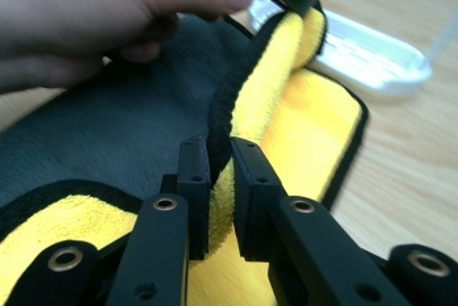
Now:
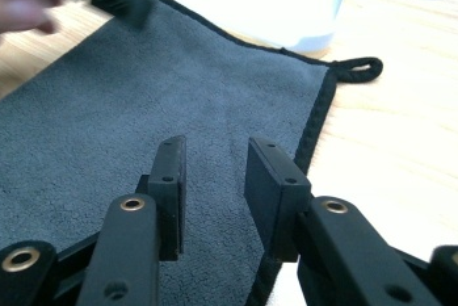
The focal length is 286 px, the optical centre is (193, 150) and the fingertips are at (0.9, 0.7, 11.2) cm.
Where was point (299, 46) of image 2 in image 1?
[385, 89]
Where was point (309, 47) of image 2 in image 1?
[395, 91]
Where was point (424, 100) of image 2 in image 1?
out of view
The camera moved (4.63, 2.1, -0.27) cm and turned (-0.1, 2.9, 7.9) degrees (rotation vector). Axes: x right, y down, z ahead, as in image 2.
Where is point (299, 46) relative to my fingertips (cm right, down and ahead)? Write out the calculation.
Match in image 1: (385, 89)
Lens distortion: small
Corrected for the turn = (385, 89) rotated by (0.1, -2.9, -7.9) degrees = (355, 66)
Parallax in x = 355 - 299 = 56 px
Pixels from centre = 355 - 193 = 162 px
Depth = (focal length · move right - pixels from centre · move ahead) / parallax = (286 · 4.63 - 162 · (-0.27)) / 56 = (1324.18 - (-43.74)) / 56 = 1367.92 / 56 = 24.4 cm
Right of the camera = (x - centre x) · depth / focal length = (299 - 193) · 24.4 / 286 = 9.0 cm
Down from the camera = (y - centre y) · depth / focal length = (46 - 150) · 24.4 / 286 = -8.9 cm
From the fingertips = (right, down, depth) - fingertips = (9.0, -8.9, 24.4) - (0.9, 0.7, 11.2) = (8.1, -9.6, 13.2) cm
Between the fingers? no
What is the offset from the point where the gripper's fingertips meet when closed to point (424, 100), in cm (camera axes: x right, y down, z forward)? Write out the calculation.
Match in image 1: out of view, so can't triangulate
Depth ≈ 21.4 cm
Right of the camera ≈ 17.5 cm
Down from the camera ≈ -3.8 cm
From the fingertips = (right, down, depth) - fingertips = (17.5, -3.8, 21.4) - (0.9, 0.7, 11.2) = (16.6, -4.5, 10.2) cm
Between the fingers? no
